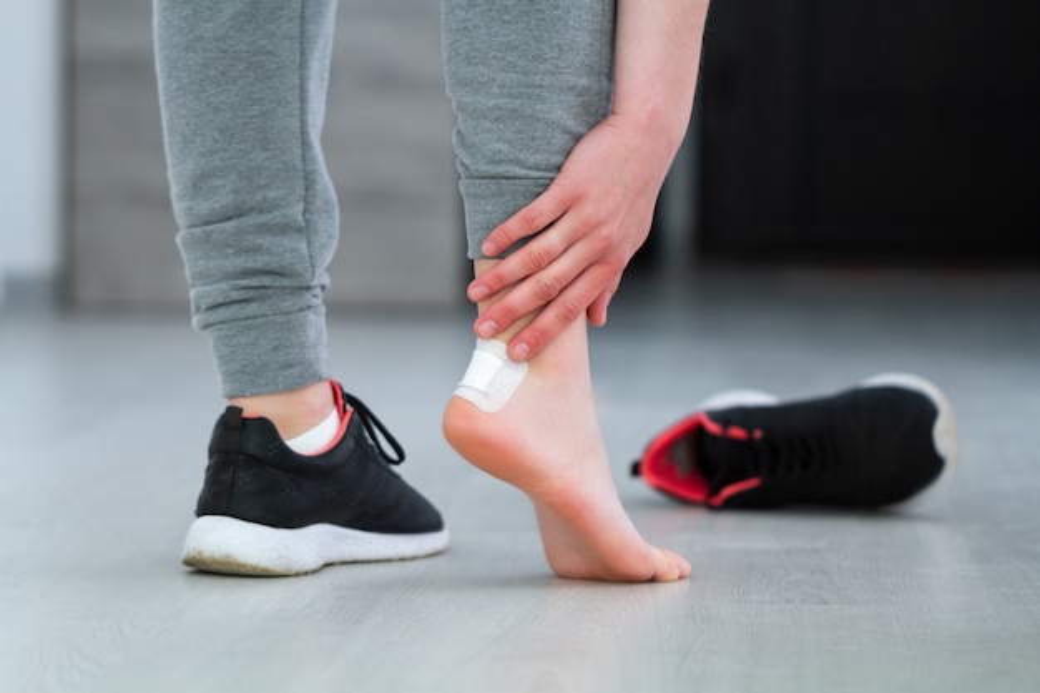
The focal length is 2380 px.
(1) Does the black sneaker on floor located at (806, 447) fit in 0.18 m of space side to side? Reply YES or NO.
Solution: YES.
(2) At what distance from the camera does the black sneaker on floor located at (806, 447) appear? In metres, please. Number only.
Solution: 2.02
(3) Straight-line distance, the white rubber sole located at (294, 545) to the black sneaker on floor located at (806, 447)? In metres, please. Number only.
Solution: 0.52
